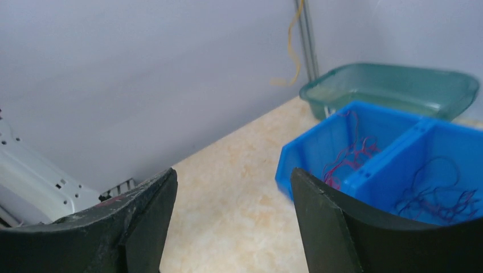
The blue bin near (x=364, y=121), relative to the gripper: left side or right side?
right

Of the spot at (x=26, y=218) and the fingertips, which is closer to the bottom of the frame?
The spot at (x=26, y=218).

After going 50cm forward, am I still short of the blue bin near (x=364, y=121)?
Nope.

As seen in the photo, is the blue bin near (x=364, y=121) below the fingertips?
Nope.

